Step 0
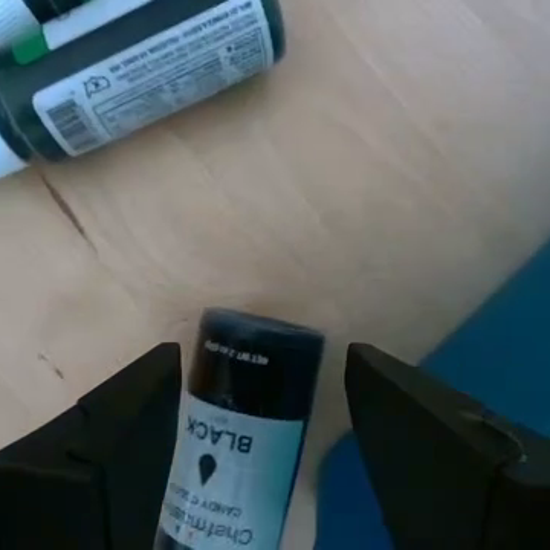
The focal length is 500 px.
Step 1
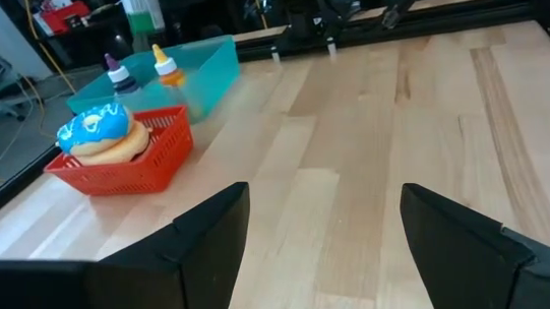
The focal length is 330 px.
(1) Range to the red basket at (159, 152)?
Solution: 14.7 inches
